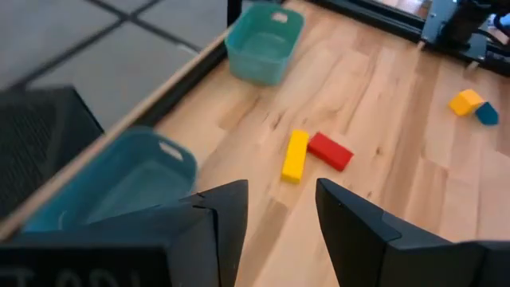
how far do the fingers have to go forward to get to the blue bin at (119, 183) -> 17.9 cm
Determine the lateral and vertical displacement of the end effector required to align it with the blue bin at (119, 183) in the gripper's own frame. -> Left: 17.7 cm and down: 9.3 cm
